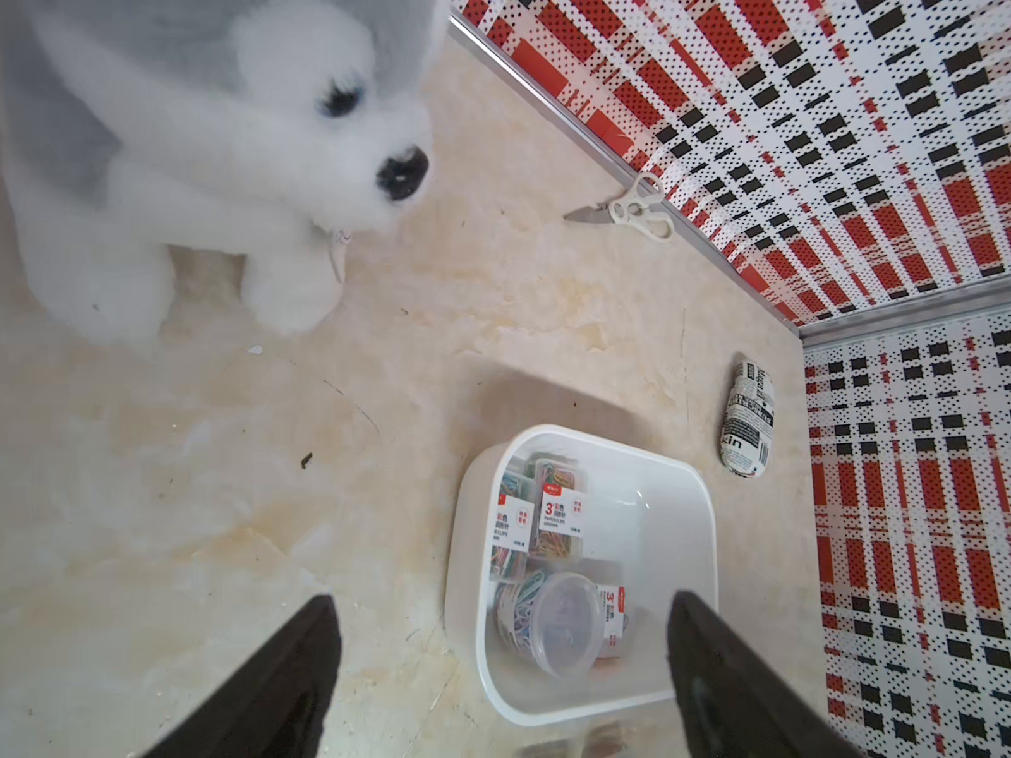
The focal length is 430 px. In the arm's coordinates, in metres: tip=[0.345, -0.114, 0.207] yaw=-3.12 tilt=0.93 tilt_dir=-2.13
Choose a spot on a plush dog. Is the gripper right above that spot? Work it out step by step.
Plush dog: at (218, 124)
Where the gripper would land: (300, 544)
Error right in the picture ≈ -0.068 m
Error up in the picture ≈ 0.108 m
Picture right, in the arm's axes = (cos(yaw), sin(yaw)) = (cos(-3.12), sin(-3.12)) = (-1.000, -0.022)
Picture up, in the arm's axes = (-sin(yaw), cos(yaw)) = (0.022, -1.000)
Move = error right · picture right + error up · picture up = -0.068 · (-1.000, -0.022) + 0.108 · (0.022, -1.000) = (0.070, -0.107) m
Goal = tip + move = (0.345, -0.114) + (0.070, -0.107) = (0.415, -0.221) m
Distance to move = √(0.070² + (-0.107)²) = 0.128 m
Lined up (within 0.02 m)? 0.128 ≥ 0.02, so no
